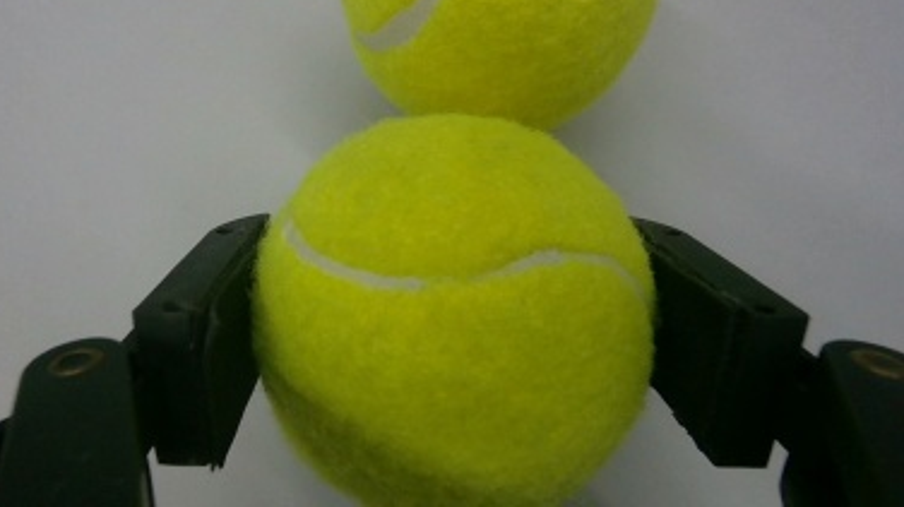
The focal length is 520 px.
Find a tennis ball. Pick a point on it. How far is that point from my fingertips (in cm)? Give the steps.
Where the fingertips would meet: pixel (439, 248), depth ≈ 11.2 cm
Tennis ball: pixel (453, 289), depth ≈ 6.3 cm
Forward = object depth − fingertip depth = 6.3 − 11.2 = -4.9 cm
Right of the fingertips ≈ -0.2 cm
Down from the fingertips ≈ 0.2 cm
Distance = √(forward² + right² + down²) = √((-4.9)² + (-0.2)² + 0.2²) = 4.9 cm
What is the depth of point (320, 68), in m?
0.150
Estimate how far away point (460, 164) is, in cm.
7.0
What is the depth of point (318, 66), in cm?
15.0
